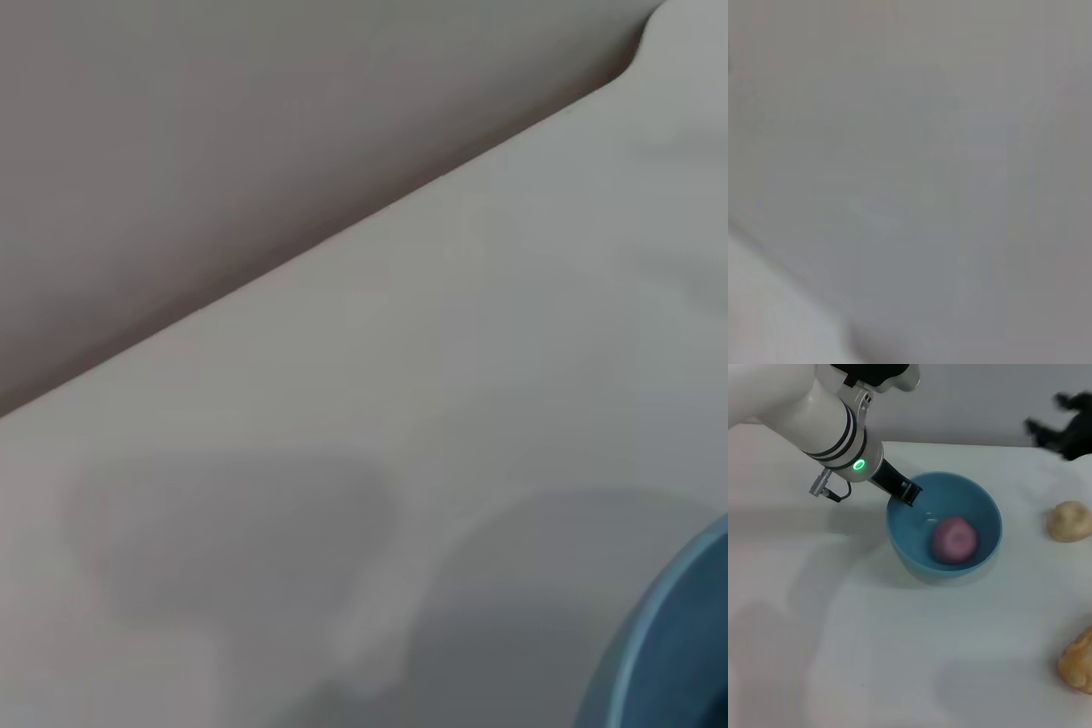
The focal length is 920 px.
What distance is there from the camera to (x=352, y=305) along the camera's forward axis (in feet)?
1.122

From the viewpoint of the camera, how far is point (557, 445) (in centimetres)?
31.6

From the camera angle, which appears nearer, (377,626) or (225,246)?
(377,626)

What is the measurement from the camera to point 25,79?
0.250 m

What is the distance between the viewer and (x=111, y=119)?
10.98 inches

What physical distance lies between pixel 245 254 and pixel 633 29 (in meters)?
0.212

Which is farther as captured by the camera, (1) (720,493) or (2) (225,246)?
(2) (225,246)

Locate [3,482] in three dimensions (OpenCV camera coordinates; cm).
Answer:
(-11.7, 3.9, 30.0)

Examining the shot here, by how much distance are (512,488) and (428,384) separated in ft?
0.154

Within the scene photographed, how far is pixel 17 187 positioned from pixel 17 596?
124 mm

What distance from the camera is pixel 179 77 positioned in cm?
28.3

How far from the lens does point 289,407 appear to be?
0.319 m

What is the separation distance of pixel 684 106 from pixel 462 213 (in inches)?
4.54

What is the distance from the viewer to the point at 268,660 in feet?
0.902

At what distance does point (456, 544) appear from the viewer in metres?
0.296

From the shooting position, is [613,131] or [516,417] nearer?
[516,417]

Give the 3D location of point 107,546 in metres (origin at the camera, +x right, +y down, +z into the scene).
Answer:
(-0.081, 0.058, 0.290)

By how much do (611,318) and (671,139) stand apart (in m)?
0.098

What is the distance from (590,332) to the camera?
341 mm

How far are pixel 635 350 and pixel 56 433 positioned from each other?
205mm

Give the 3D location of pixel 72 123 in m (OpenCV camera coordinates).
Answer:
(-0.086, -0.071, 0.271)
